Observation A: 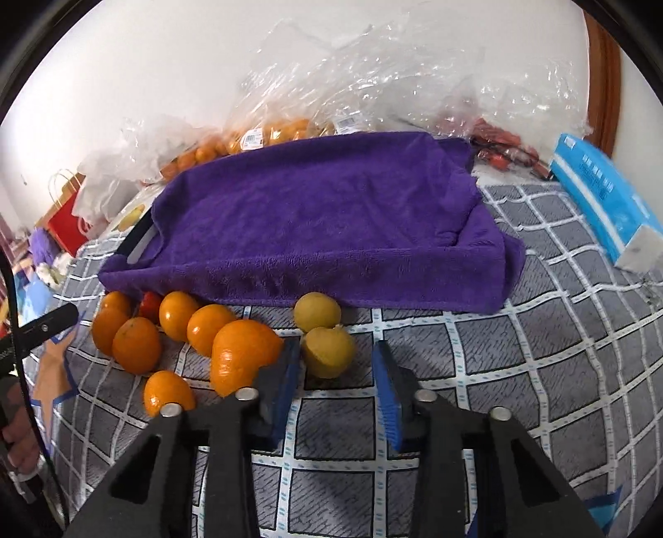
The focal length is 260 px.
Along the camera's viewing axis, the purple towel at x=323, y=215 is 210 mm out.
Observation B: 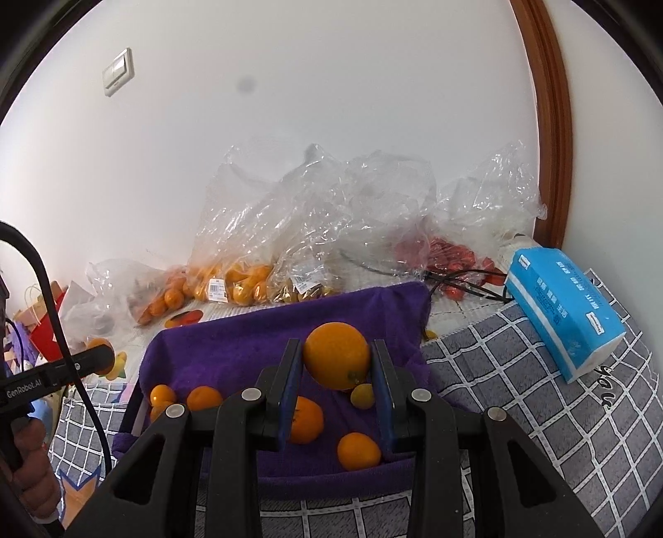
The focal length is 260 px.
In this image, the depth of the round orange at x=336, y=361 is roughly 104 mm.
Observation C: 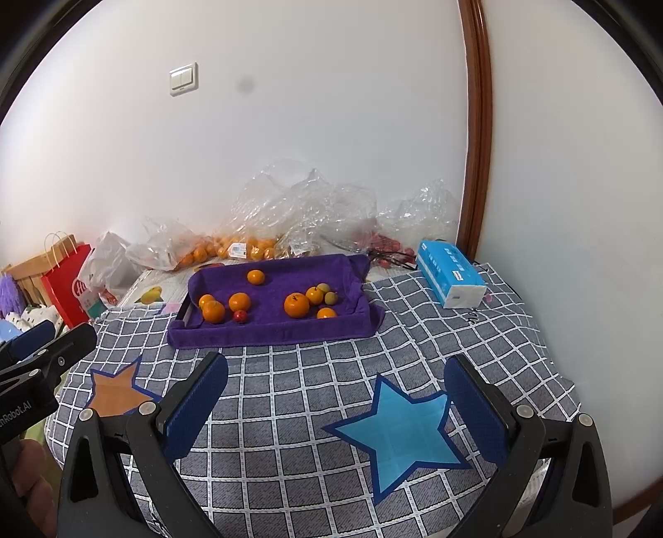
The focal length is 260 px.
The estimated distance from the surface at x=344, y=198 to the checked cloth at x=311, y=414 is 374 mm.
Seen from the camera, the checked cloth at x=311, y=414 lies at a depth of 279 mm.
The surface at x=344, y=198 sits 467 mm from the camera.
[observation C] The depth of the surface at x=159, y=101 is 443 mm.
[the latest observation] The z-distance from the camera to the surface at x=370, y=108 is 532 mm.
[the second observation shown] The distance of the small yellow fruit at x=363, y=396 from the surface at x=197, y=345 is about 236 mm.
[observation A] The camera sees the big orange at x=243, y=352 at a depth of 103 mm.
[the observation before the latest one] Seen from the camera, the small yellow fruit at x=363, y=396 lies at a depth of 205 mm.
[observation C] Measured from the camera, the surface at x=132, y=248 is 409 mm away.
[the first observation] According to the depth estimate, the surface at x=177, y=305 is 139 mm from the camera.
